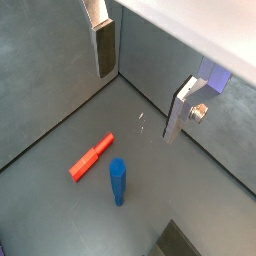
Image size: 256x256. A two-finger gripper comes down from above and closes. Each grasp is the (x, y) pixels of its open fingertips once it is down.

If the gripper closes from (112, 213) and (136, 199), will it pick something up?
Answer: No

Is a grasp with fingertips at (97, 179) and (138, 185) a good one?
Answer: Yes

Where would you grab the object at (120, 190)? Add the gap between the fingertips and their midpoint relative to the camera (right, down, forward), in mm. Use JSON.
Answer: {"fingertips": [[103, 182], [132, 178]], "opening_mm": 43, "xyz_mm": [-10, 56, 228]}

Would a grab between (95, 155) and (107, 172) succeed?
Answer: No

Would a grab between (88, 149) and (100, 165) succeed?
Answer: Yes

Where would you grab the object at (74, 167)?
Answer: [[75, 156], [110, 160]]

